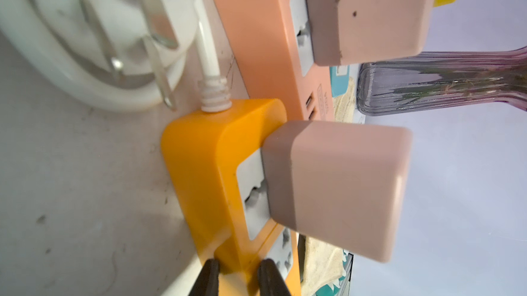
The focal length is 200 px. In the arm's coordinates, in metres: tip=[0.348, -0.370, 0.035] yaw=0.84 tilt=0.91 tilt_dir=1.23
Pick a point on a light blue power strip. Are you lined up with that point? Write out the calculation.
Light blue power strip: at (339, 72)
Where the gripper would land if it went straight down: (241, 270)
Gap right in the picture ≈ 0.104 m
Gap up in the picture ≈ 0.098 m
Picture right, in the arm's axes = (cos(yaw), sin(yaw)) = (cos(0.84), sin(0.84)) = (0.667, 0.745)
Picture up, in the arm's axes = (-sin(yaw), cos(yaw)) = (-0.745, 0.667)
Move = gap right * picture right + gap up * picture up = 0.104 * (0.667, 0.745) + 0.098 * (-0.745, 0.667) = (-0.004, 0.143) m
Goal = tip + move = (0.348, -0.370) + (-0.004, 0.143) = (0.344, -0.227) m
Length of the move = sqrt((-0.004)^2 + 0.143^2) = 0.143 m
Lined up (within 0.02 m)? 0.143 >= 0.02, so no
